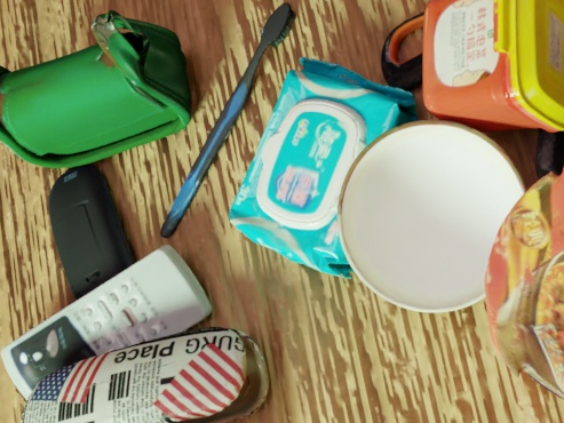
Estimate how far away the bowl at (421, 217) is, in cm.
64.1
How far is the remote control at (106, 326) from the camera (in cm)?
72.4
